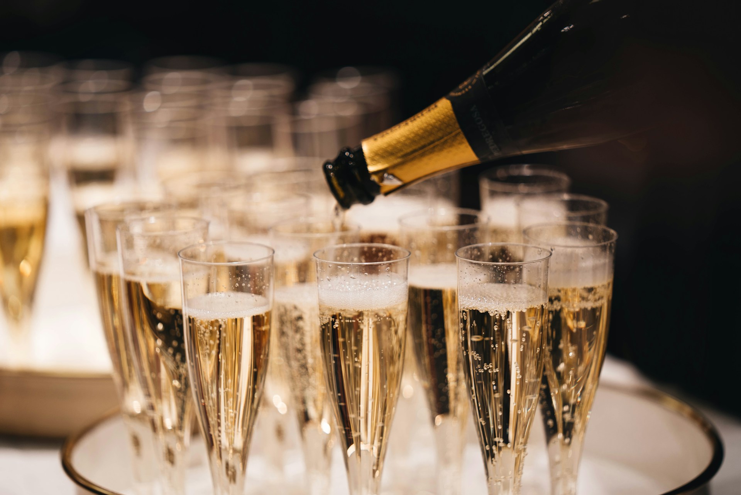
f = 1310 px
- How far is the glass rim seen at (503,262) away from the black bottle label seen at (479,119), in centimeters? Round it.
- About 9 cm.
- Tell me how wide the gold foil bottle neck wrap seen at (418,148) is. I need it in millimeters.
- roughly 33 mm
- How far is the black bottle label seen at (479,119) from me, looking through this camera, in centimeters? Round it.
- The depth is 71 cm.
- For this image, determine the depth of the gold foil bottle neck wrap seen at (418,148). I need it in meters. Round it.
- Depth: 0.72 m.
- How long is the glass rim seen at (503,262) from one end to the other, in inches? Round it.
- I'd guess 2 in.
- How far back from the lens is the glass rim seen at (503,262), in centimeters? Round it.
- It's roughly 66 cm from the lens.
